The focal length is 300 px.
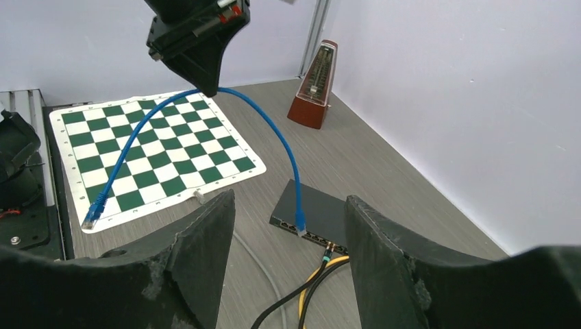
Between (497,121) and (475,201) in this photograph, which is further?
(475,201)

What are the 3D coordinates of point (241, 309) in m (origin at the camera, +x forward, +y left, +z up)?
(0.419, 0.072, -0.204)

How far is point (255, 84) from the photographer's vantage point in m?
0.855

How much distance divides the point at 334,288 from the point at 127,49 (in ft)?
2.239

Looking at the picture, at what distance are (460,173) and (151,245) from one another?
719 millimetres

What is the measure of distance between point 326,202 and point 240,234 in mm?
170

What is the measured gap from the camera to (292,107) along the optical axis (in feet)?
2.471

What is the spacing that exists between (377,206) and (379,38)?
43.5 centimetres

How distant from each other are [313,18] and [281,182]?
566 millimetres

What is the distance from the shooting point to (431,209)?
64.5 centimetres

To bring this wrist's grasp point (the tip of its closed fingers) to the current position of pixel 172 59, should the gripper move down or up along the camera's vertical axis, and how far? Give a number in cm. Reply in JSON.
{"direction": "up", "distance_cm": 12.3}

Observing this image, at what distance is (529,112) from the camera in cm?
53.3

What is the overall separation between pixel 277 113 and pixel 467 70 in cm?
43.8

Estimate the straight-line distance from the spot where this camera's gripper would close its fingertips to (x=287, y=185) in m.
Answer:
0.430

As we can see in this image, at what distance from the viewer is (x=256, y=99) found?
31.75 inches

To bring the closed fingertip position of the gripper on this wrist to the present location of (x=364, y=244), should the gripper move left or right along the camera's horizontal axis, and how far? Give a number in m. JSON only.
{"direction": "right", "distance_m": 0.029}

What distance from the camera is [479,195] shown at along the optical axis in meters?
0.641

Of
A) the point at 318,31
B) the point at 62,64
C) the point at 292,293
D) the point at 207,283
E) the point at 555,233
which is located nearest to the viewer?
the point at 207,283

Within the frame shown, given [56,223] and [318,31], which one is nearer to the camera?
[56,223]

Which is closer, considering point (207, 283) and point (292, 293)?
point (207, 283)

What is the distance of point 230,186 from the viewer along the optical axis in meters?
0.573

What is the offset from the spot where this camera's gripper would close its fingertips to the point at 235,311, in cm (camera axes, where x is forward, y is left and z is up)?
(26.5, 7.7, -18.9)

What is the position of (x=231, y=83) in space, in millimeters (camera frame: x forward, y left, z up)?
(896, 184, 247)

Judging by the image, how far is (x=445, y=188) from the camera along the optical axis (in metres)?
0.695

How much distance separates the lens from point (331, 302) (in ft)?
1.488

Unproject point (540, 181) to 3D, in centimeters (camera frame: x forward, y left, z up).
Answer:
(54.2, -46.0, -3.0)

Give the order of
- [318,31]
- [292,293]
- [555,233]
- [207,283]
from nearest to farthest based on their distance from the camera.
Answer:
[207,283] < [292,293] < [555,233] < [318,31]
